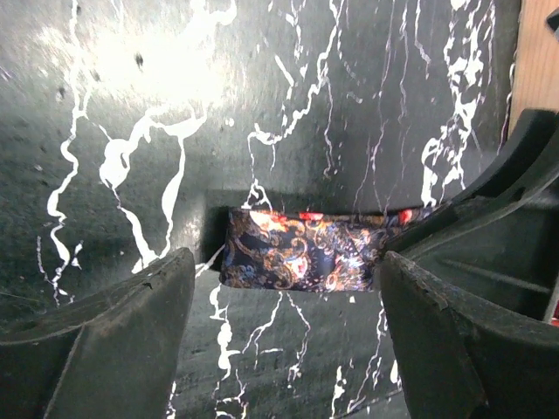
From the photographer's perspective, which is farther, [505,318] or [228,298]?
[228,298]

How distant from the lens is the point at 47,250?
158mm

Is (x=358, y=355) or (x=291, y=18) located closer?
(x=291, y=18)

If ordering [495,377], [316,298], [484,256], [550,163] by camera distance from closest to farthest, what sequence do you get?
[495,377] < [550,163] < [484,256] < [316,298]

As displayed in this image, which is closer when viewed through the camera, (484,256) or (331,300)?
(484,256)

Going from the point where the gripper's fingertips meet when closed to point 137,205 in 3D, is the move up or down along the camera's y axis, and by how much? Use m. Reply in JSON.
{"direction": "up", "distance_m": 0.021}

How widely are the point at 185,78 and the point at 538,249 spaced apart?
17.9 cm

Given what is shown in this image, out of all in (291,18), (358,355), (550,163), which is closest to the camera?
(550,163)

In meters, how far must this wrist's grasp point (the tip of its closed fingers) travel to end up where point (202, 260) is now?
0.064

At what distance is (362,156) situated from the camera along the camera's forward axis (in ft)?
0.795

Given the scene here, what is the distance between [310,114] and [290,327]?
0.132m

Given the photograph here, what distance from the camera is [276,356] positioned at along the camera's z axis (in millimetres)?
238

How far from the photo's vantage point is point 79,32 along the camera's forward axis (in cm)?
14.9

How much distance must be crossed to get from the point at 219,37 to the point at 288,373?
0.204m

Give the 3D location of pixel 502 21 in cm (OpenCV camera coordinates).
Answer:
(17.9, -15.1, 29.5)

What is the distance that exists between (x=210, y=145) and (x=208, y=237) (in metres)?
0.047

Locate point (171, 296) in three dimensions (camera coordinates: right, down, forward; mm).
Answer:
(-35, 28, 122)

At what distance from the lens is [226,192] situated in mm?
196

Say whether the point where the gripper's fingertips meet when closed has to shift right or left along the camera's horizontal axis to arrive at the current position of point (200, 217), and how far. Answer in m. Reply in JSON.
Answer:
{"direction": "left", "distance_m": 0.042}

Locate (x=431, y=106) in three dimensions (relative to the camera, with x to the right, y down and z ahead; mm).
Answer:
(110, -75, 270)

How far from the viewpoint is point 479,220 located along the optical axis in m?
0.169

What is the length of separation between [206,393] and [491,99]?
308 mm

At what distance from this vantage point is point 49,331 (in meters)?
0.070

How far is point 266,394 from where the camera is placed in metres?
0.241

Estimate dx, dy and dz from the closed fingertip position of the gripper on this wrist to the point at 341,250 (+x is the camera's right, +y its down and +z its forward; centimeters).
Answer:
(2.9, 0.2, 4.6)

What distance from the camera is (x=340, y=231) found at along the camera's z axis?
0.638 ft

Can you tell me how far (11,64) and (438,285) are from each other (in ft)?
0.539
